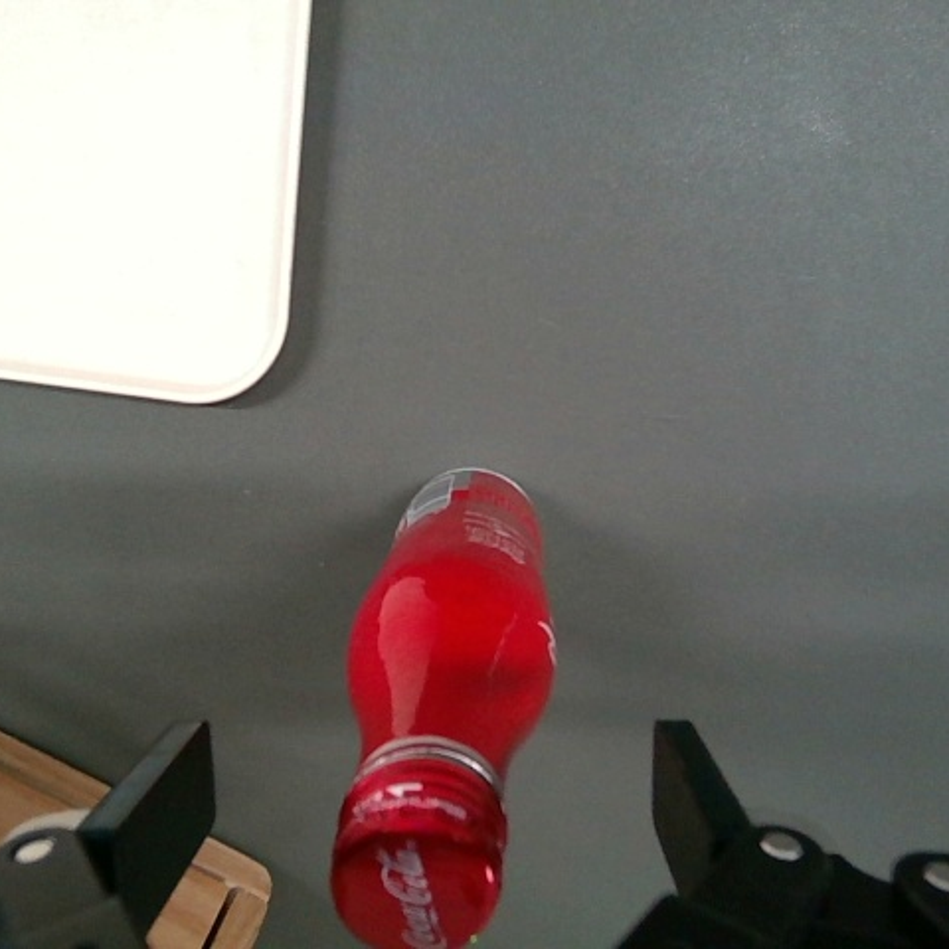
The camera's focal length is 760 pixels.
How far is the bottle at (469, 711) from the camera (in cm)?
16.6
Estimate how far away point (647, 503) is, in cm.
28.8
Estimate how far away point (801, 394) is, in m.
0.277
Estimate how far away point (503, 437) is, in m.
0.283
